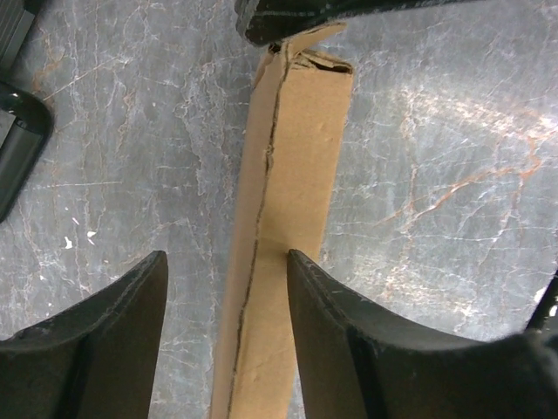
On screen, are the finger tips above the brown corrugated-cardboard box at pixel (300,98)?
no
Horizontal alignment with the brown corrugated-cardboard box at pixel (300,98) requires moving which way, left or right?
right
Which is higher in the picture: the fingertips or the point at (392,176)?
the point at (392,176)
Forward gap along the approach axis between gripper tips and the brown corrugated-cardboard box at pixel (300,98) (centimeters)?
3.5
